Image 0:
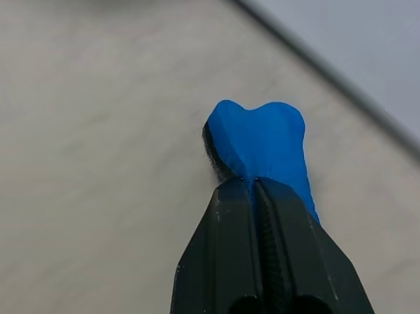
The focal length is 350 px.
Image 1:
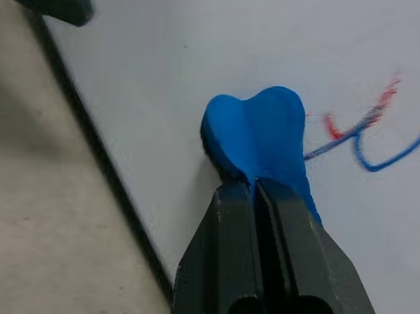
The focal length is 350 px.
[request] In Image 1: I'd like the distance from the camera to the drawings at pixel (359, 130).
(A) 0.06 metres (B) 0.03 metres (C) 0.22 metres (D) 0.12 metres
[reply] D
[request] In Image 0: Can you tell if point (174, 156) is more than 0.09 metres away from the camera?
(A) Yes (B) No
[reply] A
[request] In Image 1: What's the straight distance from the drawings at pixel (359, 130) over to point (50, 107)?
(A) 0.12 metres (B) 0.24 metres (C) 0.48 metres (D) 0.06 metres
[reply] A
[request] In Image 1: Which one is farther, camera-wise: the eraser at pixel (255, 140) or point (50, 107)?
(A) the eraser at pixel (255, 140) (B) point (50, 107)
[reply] B
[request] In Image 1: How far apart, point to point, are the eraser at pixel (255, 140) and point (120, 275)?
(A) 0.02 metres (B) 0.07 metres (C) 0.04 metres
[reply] B
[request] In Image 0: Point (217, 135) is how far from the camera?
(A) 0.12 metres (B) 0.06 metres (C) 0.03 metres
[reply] A
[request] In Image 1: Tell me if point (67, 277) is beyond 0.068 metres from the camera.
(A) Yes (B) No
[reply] A
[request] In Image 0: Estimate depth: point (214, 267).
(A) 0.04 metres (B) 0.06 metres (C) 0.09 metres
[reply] B
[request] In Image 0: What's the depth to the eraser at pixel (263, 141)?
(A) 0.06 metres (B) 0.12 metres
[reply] B
